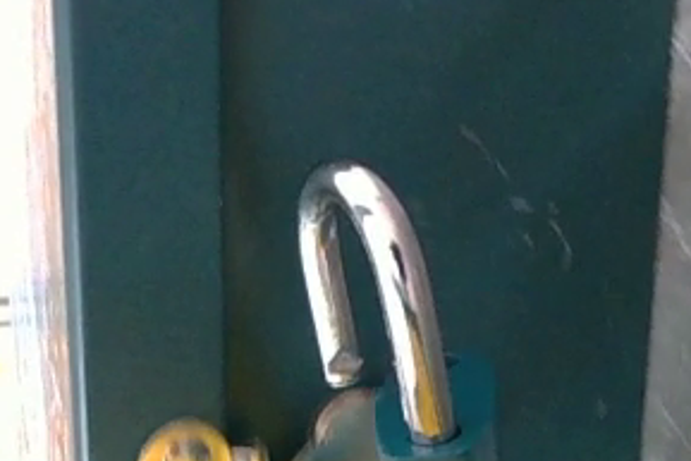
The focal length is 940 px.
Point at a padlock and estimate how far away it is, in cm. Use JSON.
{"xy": [436, 416], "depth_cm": 8.0}
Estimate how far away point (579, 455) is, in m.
0.127
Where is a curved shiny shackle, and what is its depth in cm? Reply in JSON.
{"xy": [352, 189], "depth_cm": 8.1}
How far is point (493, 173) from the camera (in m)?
0.111
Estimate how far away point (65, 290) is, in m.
0.090
